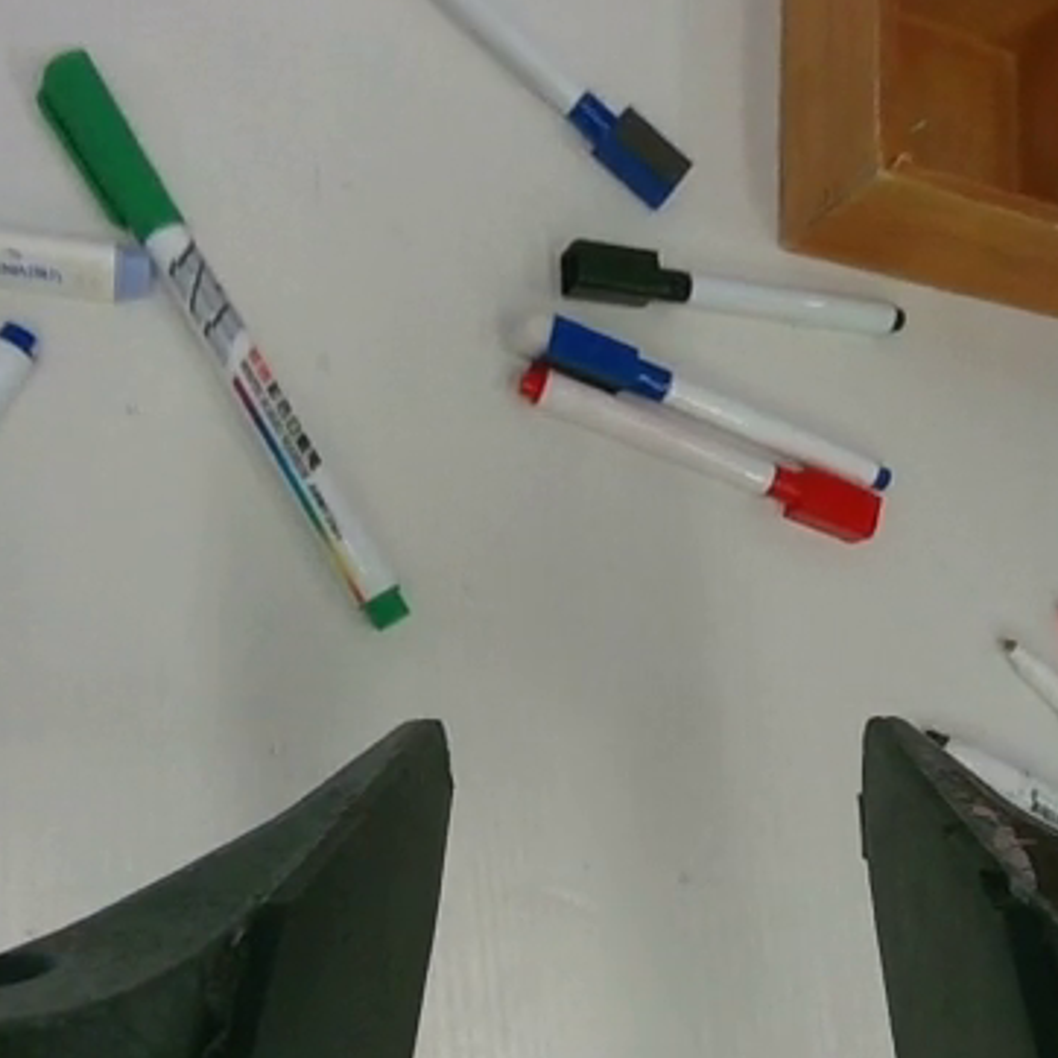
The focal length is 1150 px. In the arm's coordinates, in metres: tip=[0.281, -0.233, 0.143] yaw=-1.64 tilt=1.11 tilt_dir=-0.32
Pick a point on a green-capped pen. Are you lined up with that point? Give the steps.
Green-capped pen: at (77, 103)
Where the gripper would land if it went straight down: (413, 772)
Offset right in the image ≈ -0.079 m
Offset up in the image ≈ 0.140 m
Image right, in the arm's axes = (cos(yaw), sin(yaw)) = (cos(-1.64), sin(-1.64)) = (-0.069, -0.998)
Image up, in the arm's axes = (-sin(yaw), cos(yaw)) = (0.998, -0.069)
Move = offset right · image right + offset up · image up = -0.079 · (-0.069, -0.998) + 0.140 · (0.998, -0.069) = (0.145, 0.069) m
New position = tip + move = (0.281, -0.233) + (0.145, 0.069) = (0.426, -0.164) m
Length of the move = √(0.145² + 0.069²) = 0.161 m
Lined up (within 0.02 m)? 0.161 ≥ 0.02, so no
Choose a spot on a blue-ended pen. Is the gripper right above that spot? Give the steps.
Blue-ended pen: at (556, 340)
Where the gripper would land if it went straight down: (413, 772)
Offset right in the image ≈ 0.029 m
Offset up in the image ≈ 0.104 m
Image right, in the arm's axes = (cos(yaw), sin(yaw)) = (cos(-1.64), sin(-1.64)) = (-0.069, -0.998)
Image up, in the arm's axes = (-sin(yaw), cos(yaw)) = (0.998, -0.069)
Move = offset right · image right + offset up · image up = 0.029 · (-0.069, -0.998) + 0.104 · (0.998, -0.069) = (0.102, -0.036) m
New position = tip + move = (0.281, -0.233) + (0.102, -0.036) = (0.383, -0.269) m
Length of the move = √(0.102² + (-0.036)²) = 0.108 m
Lined up (within 0.02 m)? 0.108 ≥ 0.02, so no
